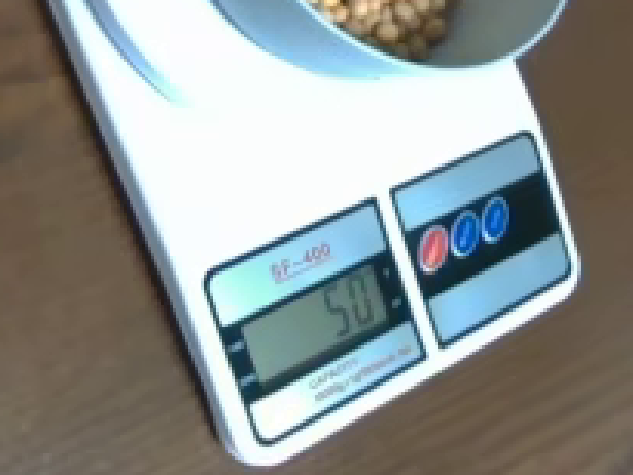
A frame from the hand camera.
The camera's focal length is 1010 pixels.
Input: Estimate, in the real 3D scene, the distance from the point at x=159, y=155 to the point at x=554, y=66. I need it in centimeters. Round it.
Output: 19
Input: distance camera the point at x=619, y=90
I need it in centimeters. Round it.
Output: 42
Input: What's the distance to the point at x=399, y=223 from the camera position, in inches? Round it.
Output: 13
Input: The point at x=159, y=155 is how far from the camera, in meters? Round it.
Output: 0.29
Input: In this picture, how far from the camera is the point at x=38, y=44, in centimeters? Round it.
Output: 30
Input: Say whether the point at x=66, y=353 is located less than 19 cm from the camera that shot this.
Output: no
